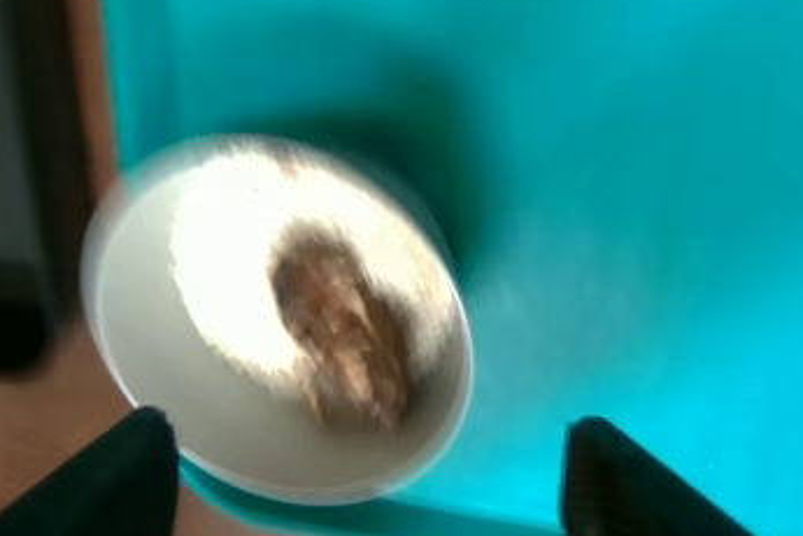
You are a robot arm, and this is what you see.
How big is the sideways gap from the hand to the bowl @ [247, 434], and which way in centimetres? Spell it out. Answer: Left: four centimetres
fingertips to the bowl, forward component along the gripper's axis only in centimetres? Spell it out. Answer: Thirteen centimetres
